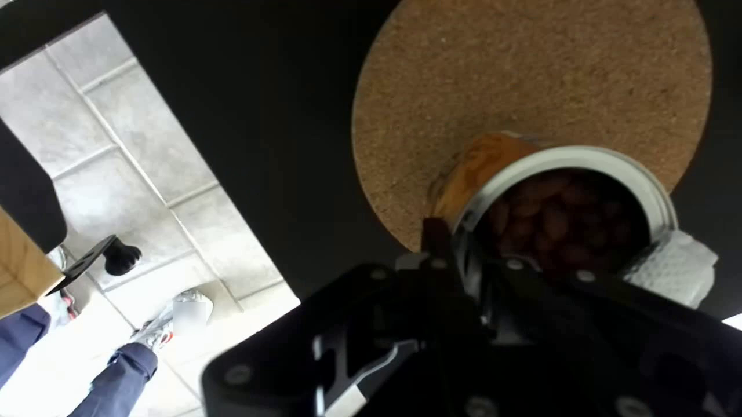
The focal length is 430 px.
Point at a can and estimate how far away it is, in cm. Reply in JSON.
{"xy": [503, 158], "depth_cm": 16.4}
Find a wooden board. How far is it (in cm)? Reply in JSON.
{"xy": [570, 71], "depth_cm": 20.5}
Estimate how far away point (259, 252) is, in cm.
119.1
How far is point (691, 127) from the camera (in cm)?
21.6
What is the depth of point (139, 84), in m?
0.982
